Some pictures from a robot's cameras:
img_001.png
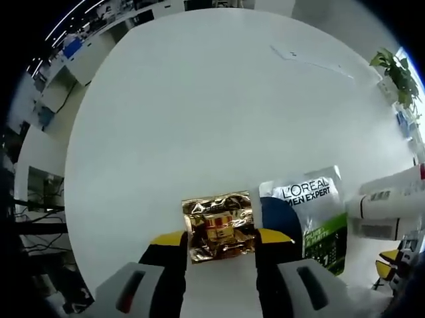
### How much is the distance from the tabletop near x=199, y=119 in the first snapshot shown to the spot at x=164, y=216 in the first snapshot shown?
10.8 centimeters

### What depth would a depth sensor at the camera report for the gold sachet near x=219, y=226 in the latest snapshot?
11.8 centimeters

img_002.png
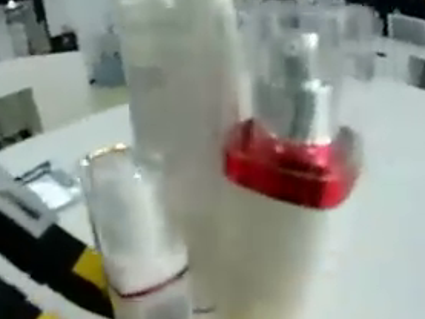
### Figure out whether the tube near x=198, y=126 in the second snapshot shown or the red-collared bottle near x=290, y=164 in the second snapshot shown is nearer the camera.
the red-collared bottle

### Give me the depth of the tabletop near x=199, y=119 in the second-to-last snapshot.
14.8 centimeters

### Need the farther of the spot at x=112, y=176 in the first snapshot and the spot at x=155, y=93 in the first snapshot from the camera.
the spot at x=155, y=93 in the first snapshot

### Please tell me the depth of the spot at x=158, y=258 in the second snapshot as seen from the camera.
9.9 centimeters

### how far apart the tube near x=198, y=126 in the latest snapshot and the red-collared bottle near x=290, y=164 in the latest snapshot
3.7 centimeters

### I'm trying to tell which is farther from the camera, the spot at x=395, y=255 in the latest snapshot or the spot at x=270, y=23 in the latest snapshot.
the spot at x=395, y=255 in the latest snapshot

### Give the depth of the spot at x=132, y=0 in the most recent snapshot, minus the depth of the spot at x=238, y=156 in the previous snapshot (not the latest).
-2.9 centimeters

